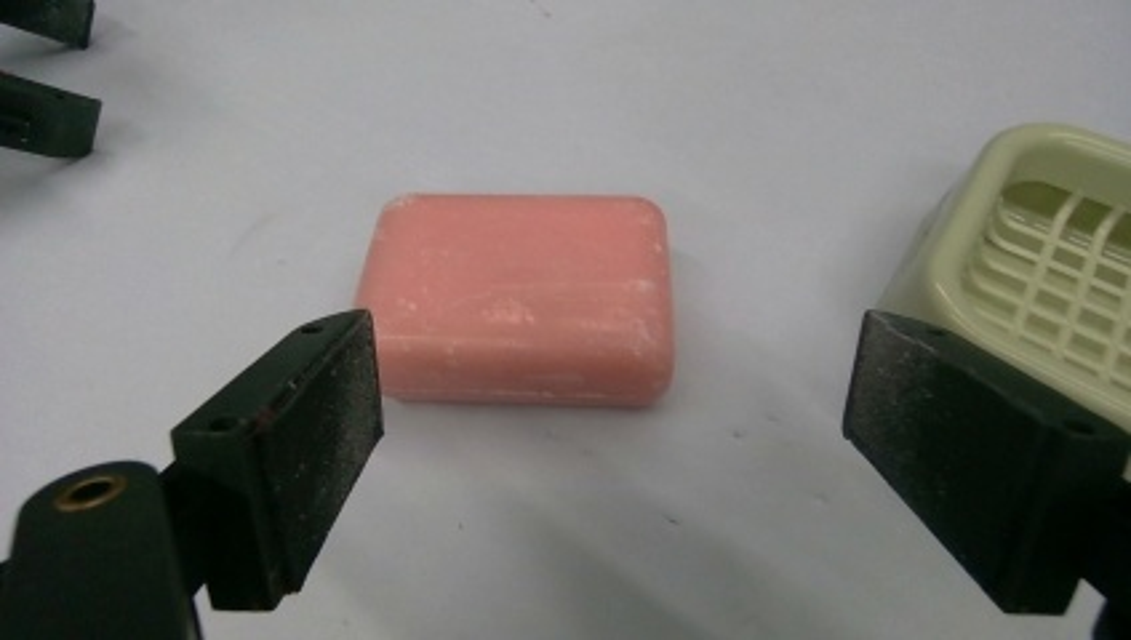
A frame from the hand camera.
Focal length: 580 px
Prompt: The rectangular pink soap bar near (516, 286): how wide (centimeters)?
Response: 7.4 centimeters

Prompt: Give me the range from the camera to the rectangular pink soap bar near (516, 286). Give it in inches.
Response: 5.4 inches

